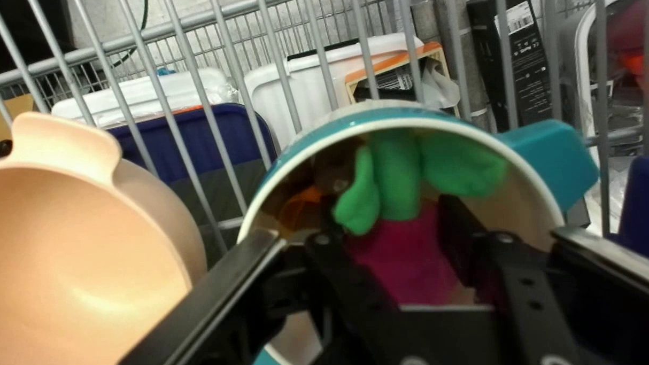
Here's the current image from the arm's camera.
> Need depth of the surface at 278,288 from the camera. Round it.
Close to 11 cm.
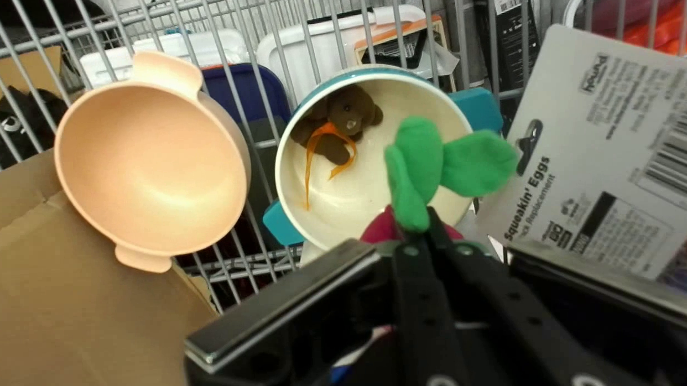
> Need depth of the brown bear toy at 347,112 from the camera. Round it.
Close to 26 cm.
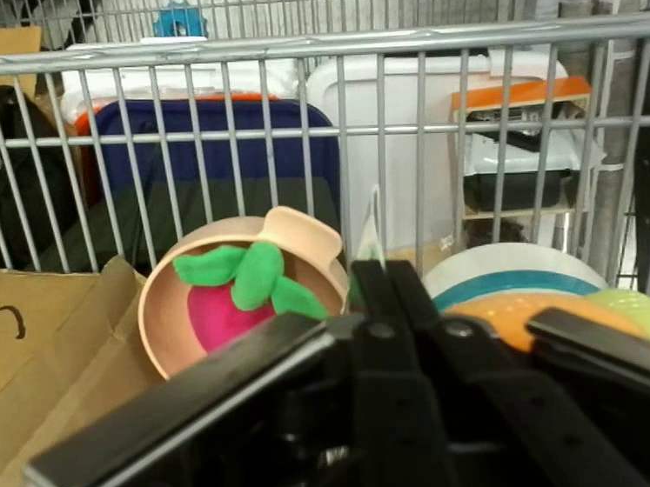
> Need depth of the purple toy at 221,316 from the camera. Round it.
Close to 34 cm.
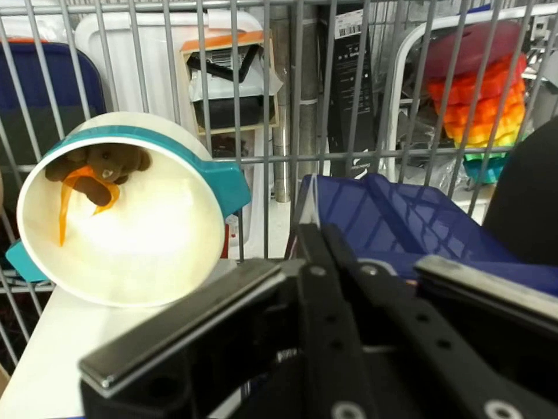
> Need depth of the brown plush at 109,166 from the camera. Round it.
Close to 26 cm.
